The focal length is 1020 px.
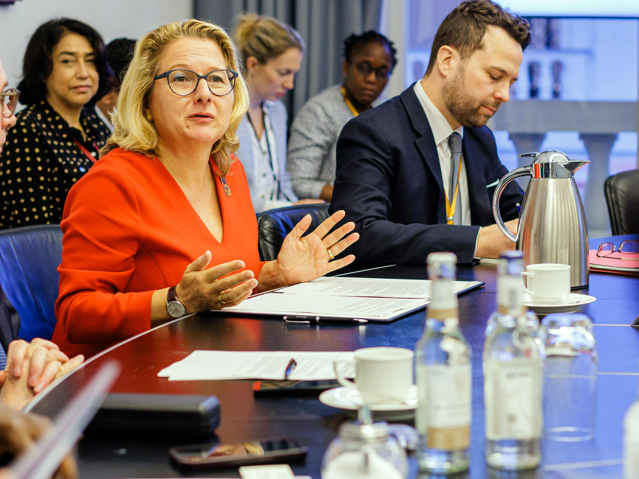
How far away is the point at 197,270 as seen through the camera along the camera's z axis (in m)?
2.00

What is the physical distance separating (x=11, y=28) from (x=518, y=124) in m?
2.61

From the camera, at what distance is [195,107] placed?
238 centimetres

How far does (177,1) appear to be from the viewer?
17.3ft

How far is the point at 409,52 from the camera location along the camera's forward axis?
18.3 feet

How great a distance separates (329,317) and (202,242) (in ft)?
1.78

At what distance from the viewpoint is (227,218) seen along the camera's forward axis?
2476 millimetres

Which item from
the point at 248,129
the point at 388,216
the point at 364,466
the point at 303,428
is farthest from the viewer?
the point at 248,129

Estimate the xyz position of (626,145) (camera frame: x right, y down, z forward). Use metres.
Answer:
(1.55, -0.48, 5.26)

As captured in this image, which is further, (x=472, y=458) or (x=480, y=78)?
(x=480, y=78)

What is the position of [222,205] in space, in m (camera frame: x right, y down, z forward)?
(-0.24, -0.08, 2.48)

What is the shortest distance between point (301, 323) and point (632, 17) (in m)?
3.29

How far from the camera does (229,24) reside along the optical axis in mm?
5268

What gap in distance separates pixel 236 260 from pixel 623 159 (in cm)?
343

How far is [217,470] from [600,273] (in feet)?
5.49

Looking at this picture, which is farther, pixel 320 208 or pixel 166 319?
pixel 320 208

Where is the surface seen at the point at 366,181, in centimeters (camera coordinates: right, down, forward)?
(13, -16, 290)

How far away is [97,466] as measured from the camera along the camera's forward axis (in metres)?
1.12

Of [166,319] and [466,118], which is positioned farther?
[466,118]

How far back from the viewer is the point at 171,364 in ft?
5.17

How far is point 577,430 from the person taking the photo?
1227 millimetres

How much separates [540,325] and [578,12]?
3189 millimetres

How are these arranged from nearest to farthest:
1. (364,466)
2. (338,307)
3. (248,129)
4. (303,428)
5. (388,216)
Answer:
(364,466), (303,428), (338,307), (388,216), (248,129)
